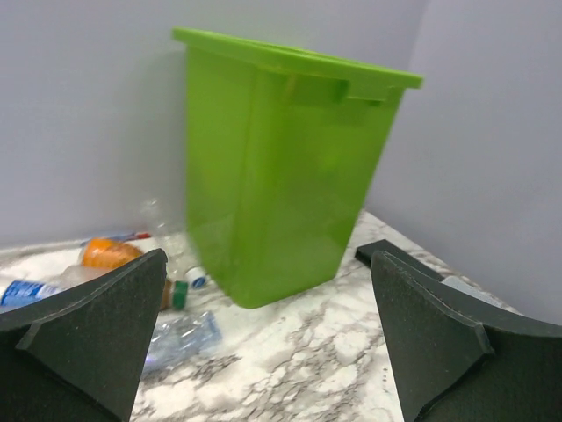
The point at (166,177) is how far from the camera?

Estimated at 26.5 inches.

From the camera's point of view, is the point at (220,356) or the point at (452,268) farther away?

The point at (452,268) lies farther out.

How far is the point at (44,403) from where the picture was taken?

It's about 2.9 inches away.

Tell me the distance from the viewpoint to the point at (462,213).

Estimated at 31.0 inches.

Between the point at (251,325) and the point at (518,231), what's closest to the camera?

The point at (251,325), it seems.

What is the true 3D distance from the point at (44,403) to the point at (251,325)?

roughly 18.3 inches

